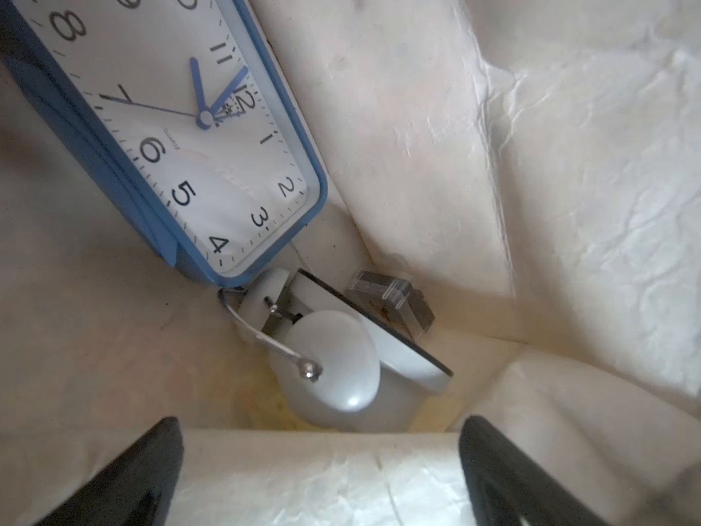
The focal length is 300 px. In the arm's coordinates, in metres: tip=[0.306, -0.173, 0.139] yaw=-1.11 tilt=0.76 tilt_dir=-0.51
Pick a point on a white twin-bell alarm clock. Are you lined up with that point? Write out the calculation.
White twin-bell alarm clock: pixel (332, 365)
Going straight down, the gripper lands at: (205, 340)
Error right in the image ≈ 0.025 m
Error up in the image ≈ 0.006 m (measured parallel to the ground, though from here the point appears below the landing spot)
Image right, in the arm's axes = (cos(yaw), sin(yaw)) = (cos(-1.11), sin(-1.11)) = (0.445, -0.896)
Image up, in the arm's axes = (-sin(yaw), cos(yaw)) = (0.896, 0.445)
Move = error right × image right + error up × image up = 0.025 × (0.445, -0.896) + 0.006 × (0.896, 0.445) = (0.017, -0.020) m
Target = tip + move = (0.306, -0.173) + (0.017, -0.020) = (0.323, -0.193) m
Length of the move = √(0.017² + (-0.020)²) = 0.026 m
Lined up (within 0.02 m)? 0.026 ≥ 0.02, so no
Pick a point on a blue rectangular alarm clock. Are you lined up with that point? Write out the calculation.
Blue rectangular alarm clock: pixel (184, 139)
Going straight down, the gripper lands at: (205, 340)
Error right in the image ≈ -0.016 m
Error up in the image ≈ 0.105 m
Image right, in the arm's axes = (cos(yaw), sin(yaw)) = (cos(-1.11), sin(-1.11)) = (0.445, -0.896)
Image up, in the arm's axes = (-sin(yaw), cos(yaw)) = (0.896, 0.445)
Move = error right × image right + error up × image up = -0.016 × (0.445, -0.896) + 0.105 × (0.896, 0.445) = (0.087, 0.061) m
Target = tip + move = (0.306, -0.173) + (0.087, 0.061) = (0.393, -0.112) m
Length of the move = √(0.087² + 0.061²) = 0.106 m
Lined up (within 0.02 m)? 0.106 ≥ 0.02, so no
